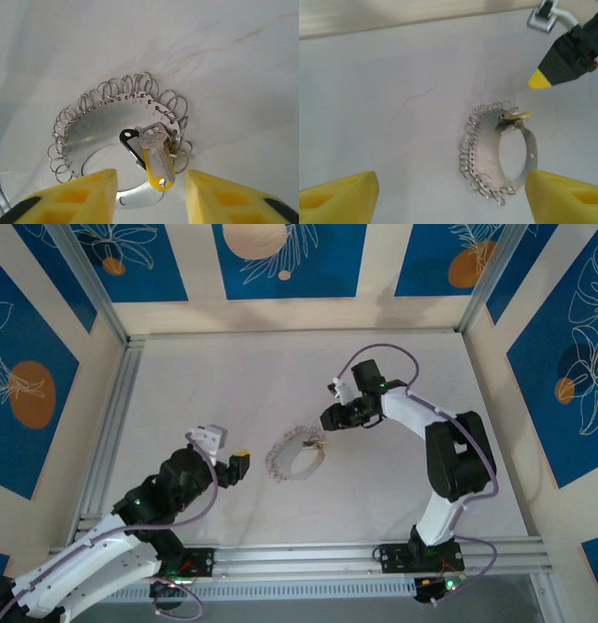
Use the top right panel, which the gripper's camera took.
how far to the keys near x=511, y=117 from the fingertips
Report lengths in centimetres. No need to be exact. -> 28 cm
